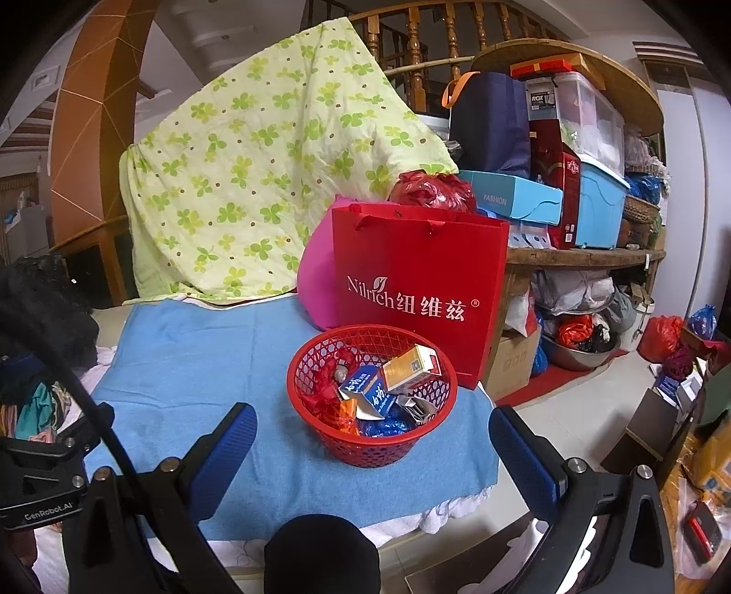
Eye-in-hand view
**Depth estimate for the blue cloth at (192, 361), please.
A: 44.1 inches
B: 135.6 inches
C: 77.3 inches
D: 25.2 inches**
D

**Need depth of the surface at (169, 506) from the camera.
A: 0.9 inches
B: 8.8 inches
C: 1.9 inches
D: 4.1 inches**
C

**Between the red basket at (373, 446) and the gold carton at (409, 368), which is nearer the lens?
A: the gold carton
B: the red basket**
B

**Can you tell how far the red bag at (418, 278) is from the camera?
A: 8.8 inches
B: 18.6 inches
C: 39.2 inches**
B

**How far away does the blue box at (510, 200) sit from the point where this was shot?
A: 10.8 inches
B: 23.6 inches**
B

**Could you estimate how far the surface at (569, 246) is from the camera?
A: 28.9 inches
B: 42.6 inches**
A

**i need the depth for the surface at (164, 262)
A: 192.3 inches
B: 88.6 inches
C: 40.8 inches**
C

**Range to the surface at (161, 421)?
A: 17.6 inches
B: 8.4 inches
C: 4.0 inches**
A

